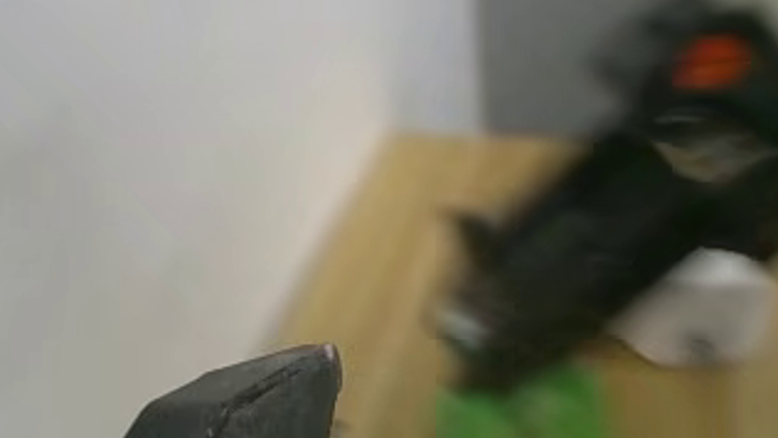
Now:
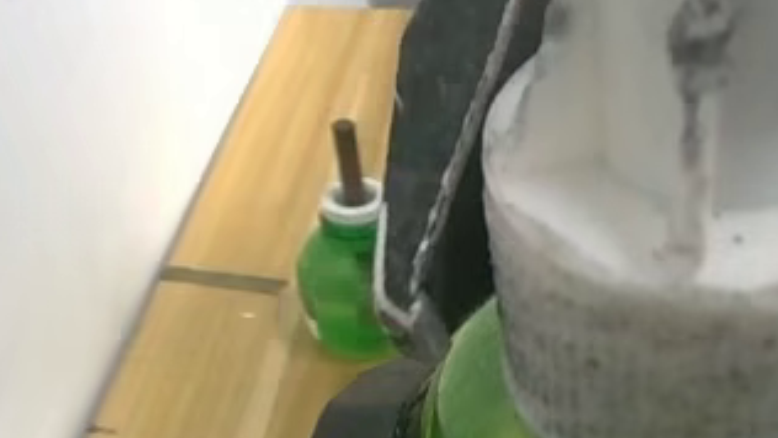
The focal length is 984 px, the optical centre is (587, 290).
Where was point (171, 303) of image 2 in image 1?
hidden
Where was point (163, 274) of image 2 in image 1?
hidden
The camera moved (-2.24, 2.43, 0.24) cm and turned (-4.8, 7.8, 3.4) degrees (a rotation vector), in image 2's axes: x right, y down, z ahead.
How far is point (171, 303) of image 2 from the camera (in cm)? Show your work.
Match in image 1: hidden, so can't triangulate
Estimated depth ≈ 37.7 cm
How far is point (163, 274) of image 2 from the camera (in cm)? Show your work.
Match in image 1: hidden, so can't triangulate
Estimated depth ≈ 39.2 cm
